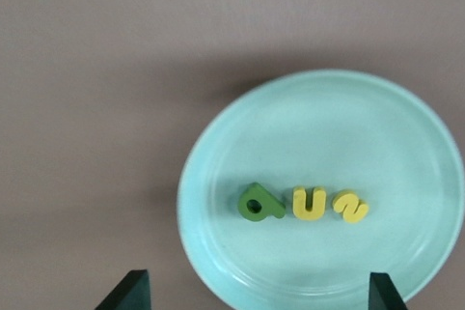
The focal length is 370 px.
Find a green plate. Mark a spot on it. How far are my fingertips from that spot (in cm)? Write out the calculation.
Where the fingertips would meet: pixel (263, 282), depth ≈ 16.4 cm
Green plate: pixel (314, 135), depth ≈ 26.1 cm
Forward = object depth - fingertip depth = 26.1 - 16.4 = 9.7 cm
Right of the fingertips ≈ 3.0 cm
Down from the fingertips ≈ -6.7 cm
Total distance = sqrt(forward^2 + right^2 + down^2) = sqrt(9.7^2 + 3.0^2 + (-6.7)^2) = 12.2 cm
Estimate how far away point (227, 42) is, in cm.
24.3
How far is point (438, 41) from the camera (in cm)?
24.9
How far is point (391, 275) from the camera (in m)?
0.29
